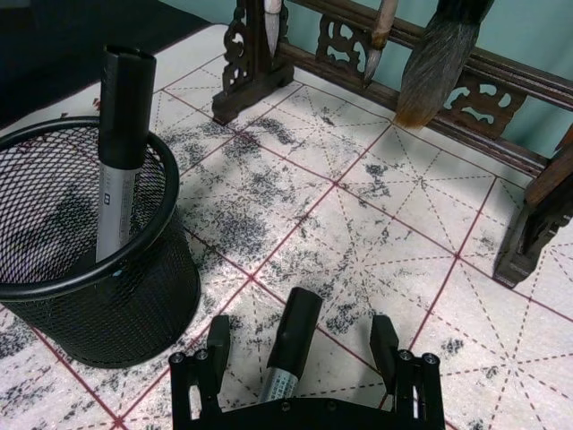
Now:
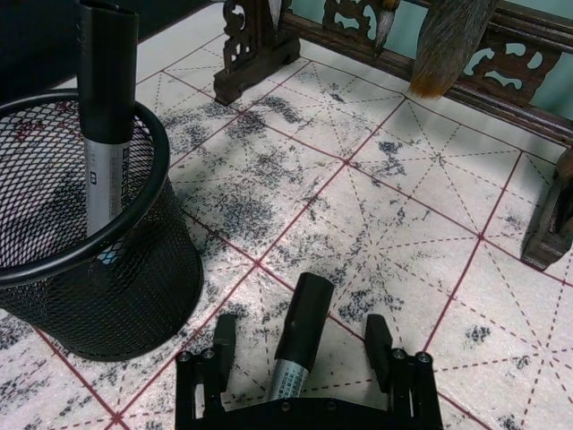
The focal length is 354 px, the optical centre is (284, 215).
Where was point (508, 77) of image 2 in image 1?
[481, 113]
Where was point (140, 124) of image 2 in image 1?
[151, 151]
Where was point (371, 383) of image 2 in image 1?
[355, 390]
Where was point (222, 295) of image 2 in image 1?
[218, 306]
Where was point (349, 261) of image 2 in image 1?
[337, 276]
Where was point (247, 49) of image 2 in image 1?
[244, 74]
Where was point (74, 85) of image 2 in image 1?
[77, 101]
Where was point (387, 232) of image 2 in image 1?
[372, 250]
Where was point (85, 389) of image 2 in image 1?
[88, 394]
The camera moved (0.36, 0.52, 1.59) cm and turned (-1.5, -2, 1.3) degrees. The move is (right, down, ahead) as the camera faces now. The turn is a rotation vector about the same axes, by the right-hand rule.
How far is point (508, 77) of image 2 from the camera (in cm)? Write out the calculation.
Same point in image 1: (481, 113)
Lens distortion: small
Corrected for the turn = (481, 113) rotated by (1.5, 2, -1.3) degrees = (497, 96)
Shift in y = 96 - 77 = 19 px
Pixels from centre = 96 - 215 = -119 px
Depth = (focal length · move down - pixels from centre · move ahead) / shift = (354 · 0.52 - (-119) · 1.59) / 19 = (184.08 - (-189.21)) / 19 = 373.29 / 19 = 19.6 cm
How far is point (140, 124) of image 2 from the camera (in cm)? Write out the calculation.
Same point in image 1: (151, 151)
Lens distortion: small
Corrected for the turn = (151, 151) rotated by (1.5, 2, -1.3) degrees = (163, 145)
Shift in x = 163 - 140 = 23 px
Pixels from centre = 163 - 284 = -121 px
Depth = (focal length · move right - pixels from centre · move ahead) / shift = (354 · 0.36 - (-121) · 1.59) / 23 = (127.44 - (-192.39)) / 23 = 319.83 / 23 = 13.9 cm
